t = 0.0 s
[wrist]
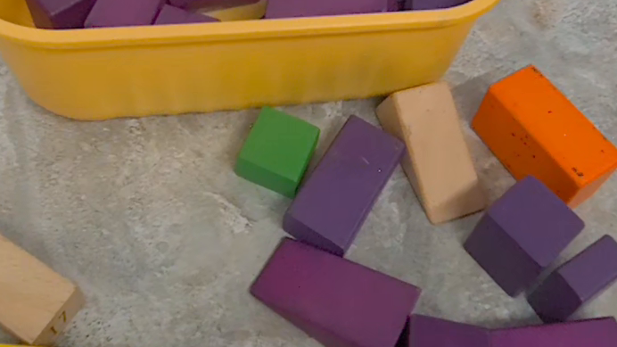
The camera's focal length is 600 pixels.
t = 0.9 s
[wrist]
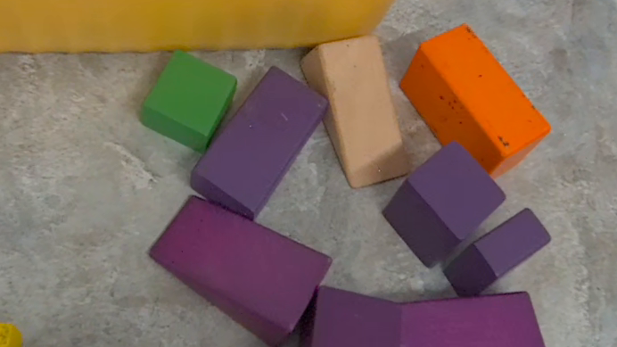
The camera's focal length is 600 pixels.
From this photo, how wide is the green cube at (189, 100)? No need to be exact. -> 0.03 meters
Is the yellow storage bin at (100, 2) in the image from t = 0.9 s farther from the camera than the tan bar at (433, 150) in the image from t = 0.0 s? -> No
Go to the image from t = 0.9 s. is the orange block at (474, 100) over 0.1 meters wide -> No
